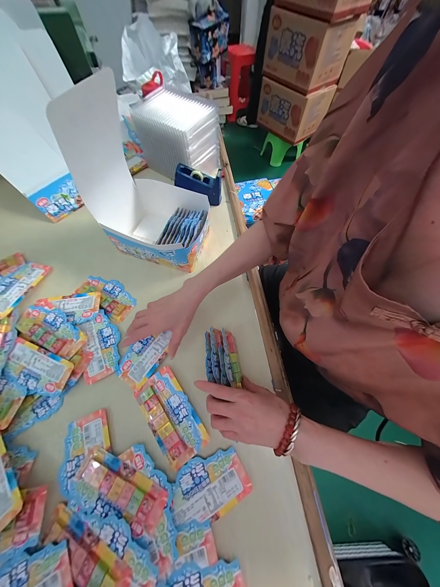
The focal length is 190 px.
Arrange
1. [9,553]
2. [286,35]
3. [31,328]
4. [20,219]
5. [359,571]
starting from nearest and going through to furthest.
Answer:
[9,553]
[31,328]
[20,219]
[359,571]
[286,35]

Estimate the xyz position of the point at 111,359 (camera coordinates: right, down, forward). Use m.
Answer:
(-0.214, 0.130, 0.378)

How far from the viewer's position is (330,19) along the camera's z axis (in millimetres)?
934

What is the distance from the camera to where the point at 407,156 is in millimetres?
146

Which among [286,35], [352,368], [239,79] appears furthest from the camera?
[239,79]

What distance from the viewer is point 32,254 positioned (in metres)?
0.487

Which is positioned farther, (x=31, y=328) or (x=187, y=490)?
(x=31, y=328)

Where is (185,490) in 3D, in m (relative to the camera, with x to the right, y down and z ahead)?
(-0.053, 0.301, 0.294)

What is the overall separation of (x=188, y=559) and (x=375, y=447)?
29.1 centimetres

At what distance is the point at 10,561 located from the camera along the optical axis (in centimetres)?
25.5

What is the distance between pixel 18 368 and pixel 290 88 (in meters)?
1.876

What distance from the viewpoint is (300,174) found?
235 millimetres

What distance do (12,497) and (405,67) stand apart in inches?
24.13

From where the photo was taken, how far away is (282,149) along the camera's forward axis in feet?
5.144

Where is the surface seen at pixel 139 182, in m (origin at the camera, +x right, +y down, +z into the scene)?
(-0.201, -0.277, 0.478)

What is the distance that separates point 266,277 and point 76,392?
1.644ft

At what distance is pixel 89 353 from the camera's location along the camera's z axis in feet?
1.250

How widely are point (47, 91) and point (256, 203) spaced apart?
0.980 m

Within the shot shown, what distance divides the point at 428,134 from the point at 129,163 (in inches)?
28.50

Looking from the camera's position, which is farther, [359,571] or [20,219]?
[359,571]

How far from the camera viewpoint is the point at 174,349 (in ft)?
1.177

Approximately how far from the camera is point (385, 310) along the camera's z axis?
16.5 centimetres

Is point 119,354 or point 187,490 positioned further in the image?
point 119,354
